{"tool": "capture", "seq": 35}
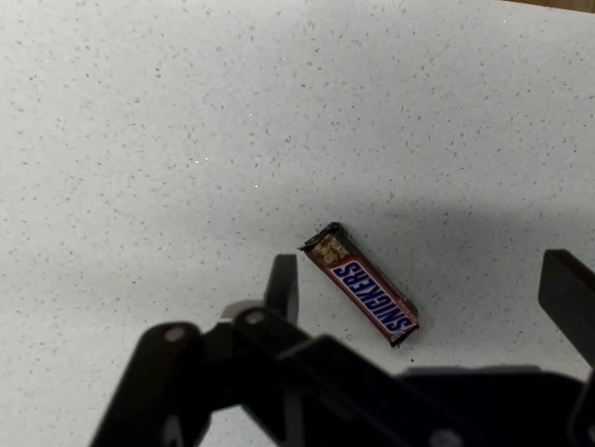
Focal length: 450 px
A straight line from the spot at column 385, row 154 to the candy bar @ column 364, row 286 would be 101 millimetres long.
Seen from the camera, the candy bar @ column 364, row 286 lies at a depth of 341 millimetres.
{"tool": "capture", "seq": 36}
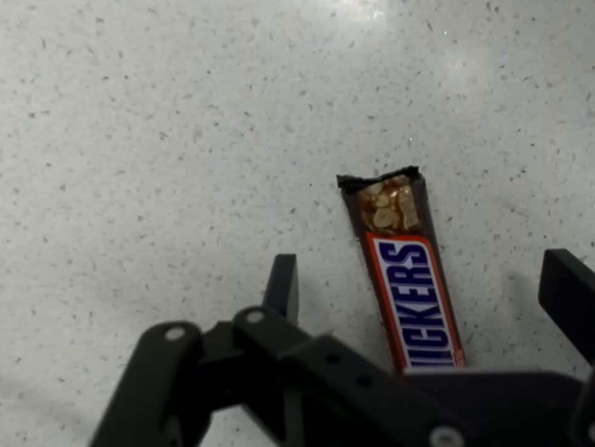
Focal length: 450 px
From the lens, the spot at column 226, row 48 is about 193 millimetres away.
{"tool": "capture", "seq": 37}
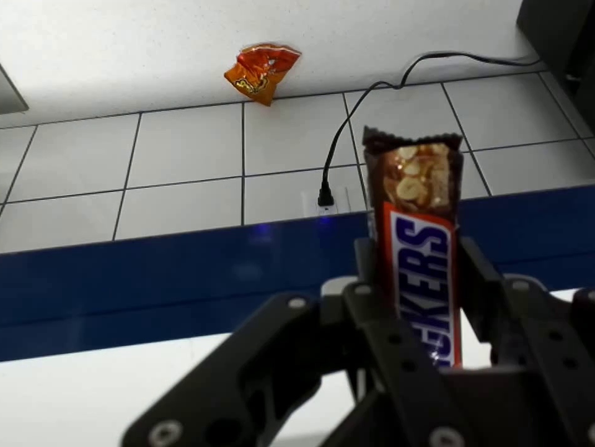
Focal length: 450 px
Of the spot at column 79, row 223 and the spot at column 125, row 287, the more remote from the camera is the spot at column 79, row 223.
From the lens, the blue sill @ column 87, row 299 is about 274 millimetres away.
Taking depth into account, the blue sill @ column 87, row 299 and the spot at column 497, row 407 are 248 millimetres apart.
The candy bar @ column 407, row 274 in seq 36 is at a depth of 179 millimetres.
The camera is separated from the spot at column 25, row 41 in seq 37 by 795 millimetres.
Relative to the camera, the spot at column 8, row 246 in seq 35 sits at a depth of 365 millimetres.
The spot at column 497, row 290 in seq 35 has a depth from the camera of 360 millimetres.
